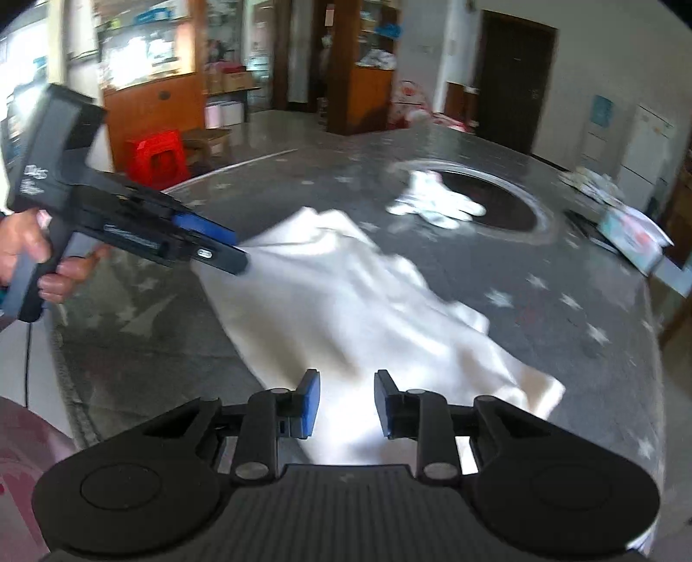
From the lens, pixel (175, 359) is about 20.6 centimetres away.
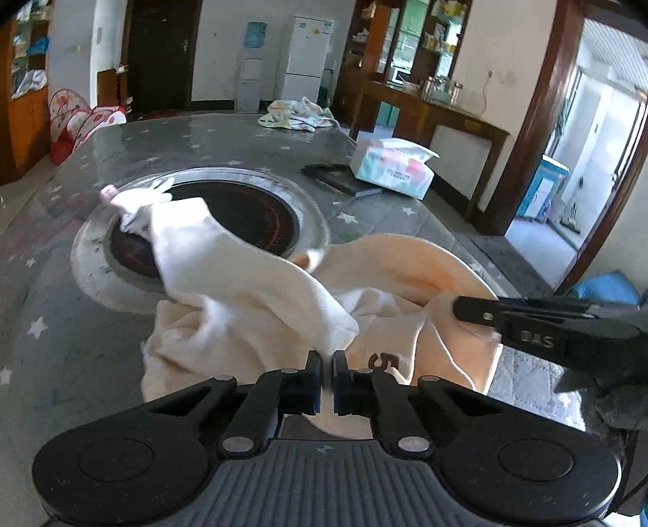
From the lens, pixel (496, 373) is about 23.6 centimetres away.
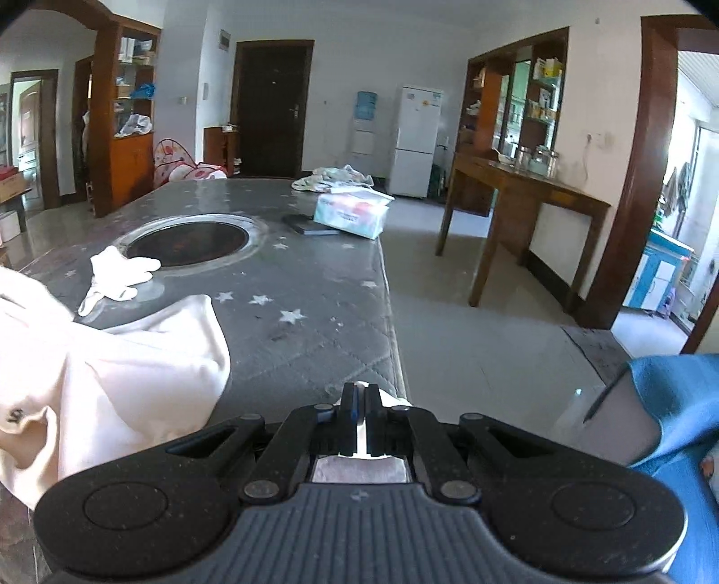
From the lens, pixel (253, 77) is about 349.1 centimetres away.
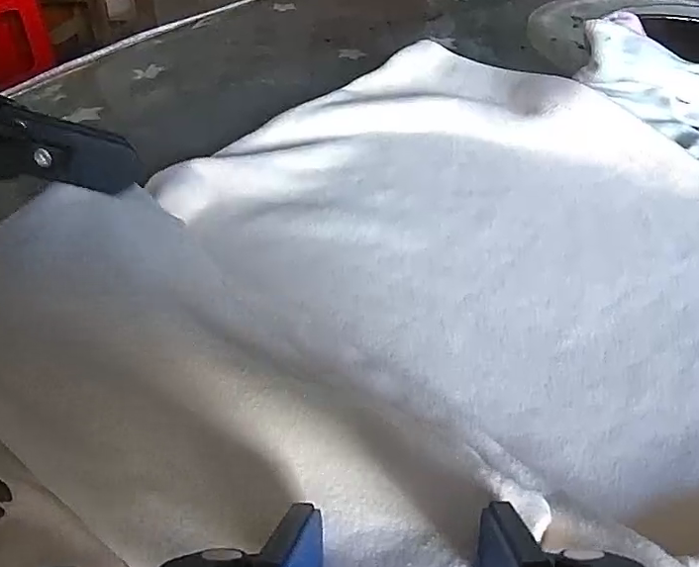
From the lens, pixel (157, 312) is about 21.4 centimetres away.
